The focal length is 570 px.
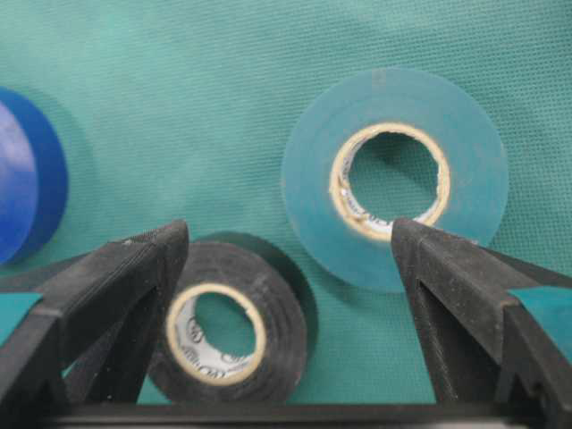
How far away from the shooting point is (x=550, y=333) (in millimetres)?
89

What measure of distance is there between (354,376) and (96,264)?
0.121 meters

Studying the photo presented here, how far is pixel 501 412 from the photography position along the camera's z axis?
0.285 ft

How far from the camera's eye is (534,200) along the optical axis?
18.3cm

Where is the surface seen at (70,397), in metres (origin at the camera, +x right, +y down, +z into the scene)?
(-0.044, 0.040, 0.121)

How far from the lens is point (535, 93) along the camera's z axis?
0.586 ft

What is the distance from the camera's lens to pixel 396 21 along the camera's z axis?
7.37 inches

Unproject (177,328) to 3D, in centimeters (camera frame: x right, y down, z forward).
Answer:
(-3.7, 4.3, 20.9)

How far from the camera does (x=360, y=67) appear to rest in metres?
0.192

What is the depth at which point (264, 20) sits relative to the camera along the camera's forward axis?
0.200 metres

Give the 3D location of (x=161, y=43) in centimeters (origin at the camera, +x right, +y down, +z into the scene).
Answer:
(-4.4, -6.2, 21.2)

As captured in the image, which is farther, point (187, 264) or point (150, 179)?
point (150, 179)

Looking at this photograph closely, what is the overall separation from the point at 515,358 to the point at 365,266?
9.2 centimetres

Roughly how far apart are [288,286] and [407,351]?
5.0 cm

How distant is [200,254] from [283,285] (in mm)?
31

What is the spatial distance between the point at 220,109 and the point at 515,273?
0.128 meters

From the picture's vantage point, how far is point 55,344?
0.092 m

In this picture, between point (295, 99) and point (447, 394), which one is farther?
point (295, 99)

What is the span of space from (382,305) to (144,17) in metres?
0.137

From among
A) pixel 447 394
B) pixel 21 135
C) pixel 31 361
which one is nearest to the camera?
pixel 31 361

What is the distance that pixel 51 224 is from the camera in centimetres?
22.9

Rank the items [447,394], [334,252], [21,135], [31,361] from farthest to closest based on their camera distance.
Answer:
1. [21,135]
2. [334,252]
3. [447,394]
4. [31,361]
